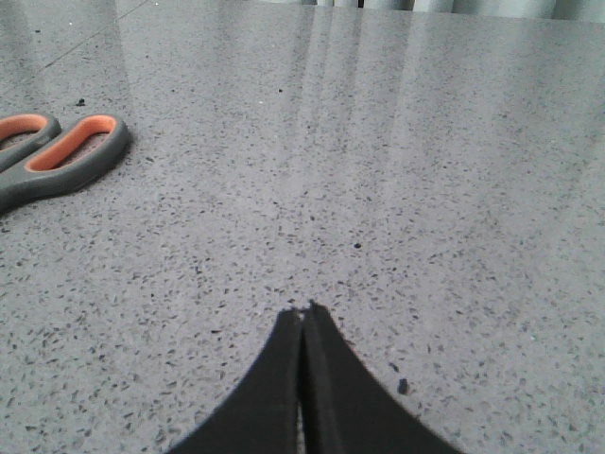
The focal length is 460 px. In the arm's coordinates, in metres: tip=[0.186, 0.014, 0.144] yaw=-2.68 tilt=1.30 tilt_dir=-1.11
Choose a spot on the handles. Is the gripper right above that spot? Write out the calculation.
Handles: at (56, 161)
Going straight down, the gripper lands at: (310, 425)
Error right in the picture ≈ -0.130 m
Error up in the picture ≈ 0.143 m
Picture right, in the arm's axes = (cos(yaw), sin(yaw)) = (cos(-2.68), sin(-2.68)) = (-0.895, -0.445)
Picture up, in the arm's axes = (-sin(yaw), cos(yaw)) = (0.445, -0.895)
Move = error right · picture right + error up · picture up = -0.130 · (-0.895, -0.445) + 0.143 · (0.445, -0.895) = (0.180, -0.070) m
New position = tip + move = (0.186, 0.014) + (0.180, -0.070) = (0.366, -0.056) m
Length of the move = √(0.180² + (-0.070)²) = 0.193 m
Lined up (within 0.02 m)? 0.193 ≥ 0.02, so no
